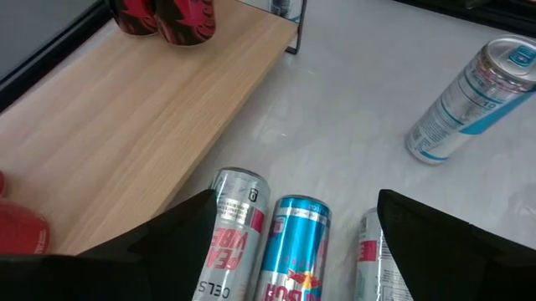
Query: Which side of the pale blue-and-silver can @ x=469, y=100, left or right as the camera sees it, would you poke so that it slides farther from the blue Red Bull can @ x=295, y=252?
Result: left
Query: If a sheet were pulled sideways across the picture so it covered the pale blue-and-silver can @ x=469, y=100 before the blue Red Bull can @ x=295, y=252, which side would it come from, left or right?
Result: right
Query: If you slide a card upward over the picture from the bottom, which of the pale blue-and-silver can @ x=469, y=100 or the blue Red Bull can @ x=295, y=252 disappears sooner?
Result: the blue Red Bull can
